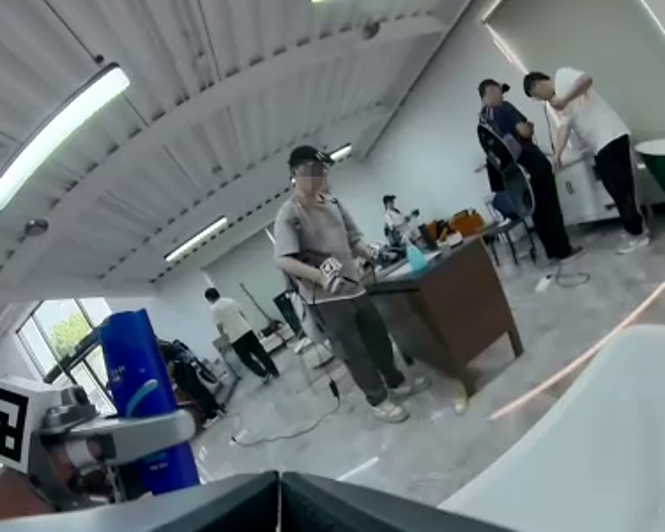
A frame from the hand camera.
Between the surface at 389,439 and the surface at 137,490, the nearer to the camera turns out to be the surface at 137,490.
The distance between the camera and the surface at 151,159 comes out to 2.33 meters.
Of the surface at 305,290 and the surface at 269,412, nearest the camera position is the surface at 305,290.
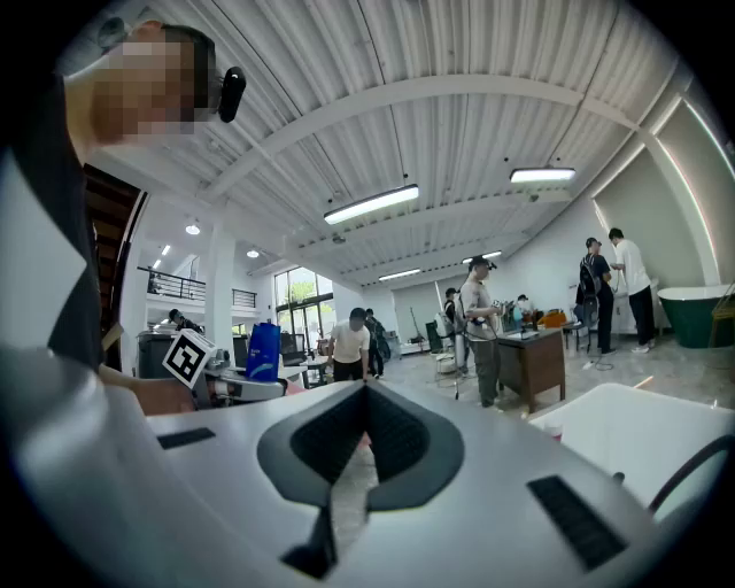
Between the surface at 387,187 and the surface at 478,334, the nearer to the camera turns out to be the surface at 478,334.
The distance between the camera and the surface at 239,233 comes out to 1.82 meters.
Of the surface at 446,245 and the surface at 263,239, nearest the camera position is the surface at 263,239.
